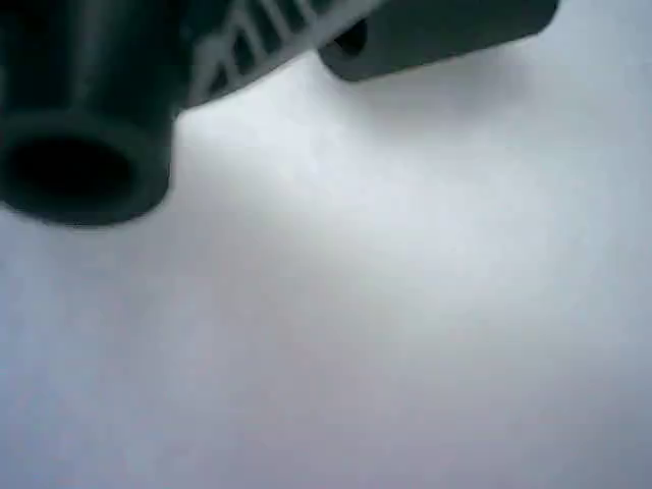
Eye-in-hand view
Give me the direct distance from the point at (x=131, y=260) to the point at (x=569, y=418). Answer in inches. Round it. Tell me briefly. That's roughly 7 inches.
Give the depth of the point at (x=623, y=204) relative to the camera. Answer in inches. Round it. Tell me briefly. I'd say 6 inches.
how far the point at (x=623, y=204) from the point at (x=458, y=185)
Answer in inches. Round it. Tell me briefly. Best guess: 2 inches.
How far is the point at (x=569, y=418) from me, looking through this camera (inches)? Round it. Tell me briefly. 7 inches or so.
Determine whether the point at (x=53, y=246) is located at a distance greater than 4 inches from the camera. yes
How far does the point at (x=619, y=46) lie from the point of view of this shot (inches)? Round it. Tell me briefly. 5 inches, roughly.
